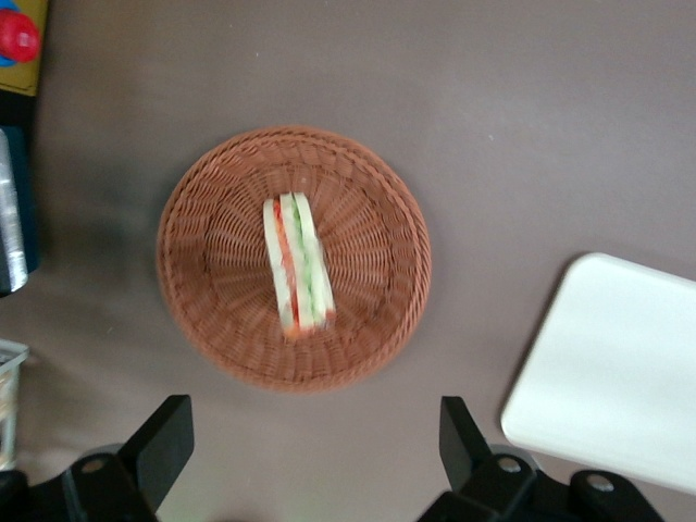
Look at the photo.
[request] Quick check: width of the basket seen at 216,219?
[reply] 29.5 centimetres
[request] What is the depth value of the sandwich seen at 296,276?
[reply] 40.8 centimetres
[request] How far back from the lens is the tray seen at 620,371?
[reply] 53.2 centimetres
